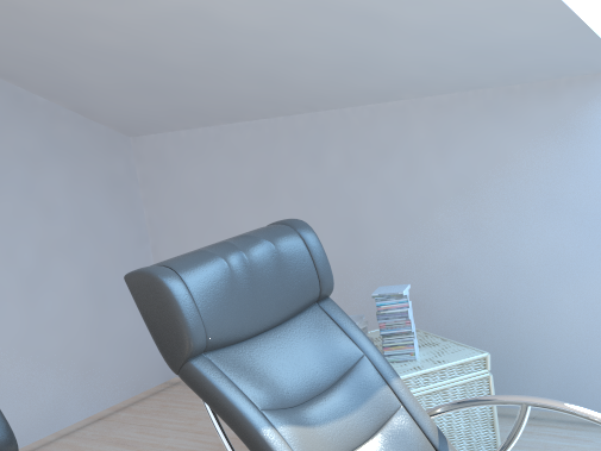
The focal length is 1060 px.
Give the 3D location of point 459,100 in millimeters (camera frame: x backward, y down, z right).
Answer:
(-4775, -543, 693)

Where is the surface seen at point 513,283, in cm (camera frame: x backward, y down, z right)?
(-480, 26, 94)

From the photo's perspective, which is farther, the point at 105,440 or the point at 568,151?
the point at 105,440

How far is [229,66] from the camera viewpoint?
4815 mm

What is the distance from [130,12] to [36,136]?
1428 millimetres

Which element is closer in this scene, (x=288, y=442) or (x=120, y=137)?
(x=288, y=442)

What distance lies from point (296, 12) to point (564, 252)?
1543mm

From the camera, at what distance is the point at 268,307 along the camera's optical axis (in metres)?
3.29

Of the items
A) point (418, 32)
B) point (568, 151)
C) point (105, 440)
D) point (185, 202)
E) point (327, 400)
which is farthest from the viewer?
point (185, 202)

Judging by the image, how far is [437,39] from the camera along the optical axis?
4.27 m

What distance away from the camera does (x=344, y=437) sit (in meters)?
3.16

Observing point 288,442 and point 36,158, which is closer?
point 288,442

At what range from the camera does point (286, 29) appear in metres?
4.35

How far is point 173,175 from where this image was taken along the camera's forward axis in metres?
5.95

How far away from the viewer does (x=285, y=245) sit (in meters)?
3.41

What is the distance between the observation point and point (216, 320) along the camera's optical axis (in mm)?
3084

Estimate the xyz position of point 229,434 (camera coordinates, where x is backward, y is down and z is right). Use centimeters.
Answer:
(-525, 105, -36)

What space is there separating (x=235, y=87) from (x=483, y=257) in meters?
1.41

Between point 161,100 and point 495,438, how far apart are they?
2.38 m

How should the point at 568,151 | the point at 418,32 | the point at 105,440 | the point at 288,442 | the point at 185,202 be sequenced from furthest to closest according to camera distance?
the point at 185,202, the point at 105,440, the point at 568,151, the point at 418,32, the point at 288,442

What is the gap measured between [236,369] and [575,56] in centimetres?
202

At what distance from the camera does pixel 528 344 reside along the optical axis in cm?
482

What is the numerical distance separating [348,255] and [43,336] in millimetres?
1684
